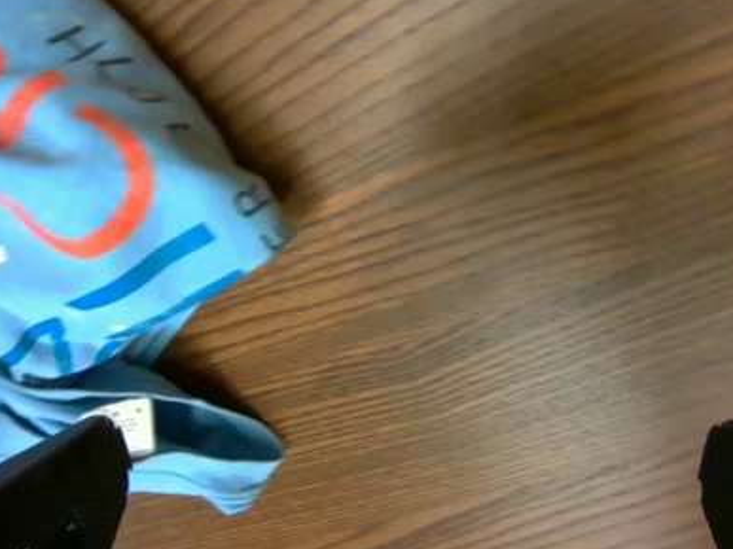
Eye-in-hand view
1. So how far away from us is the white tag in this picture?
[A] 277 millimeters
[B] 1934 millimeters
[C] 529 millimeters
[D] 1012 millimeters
A
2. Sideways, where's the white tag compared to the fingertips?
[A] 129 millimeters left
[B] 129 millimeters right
A
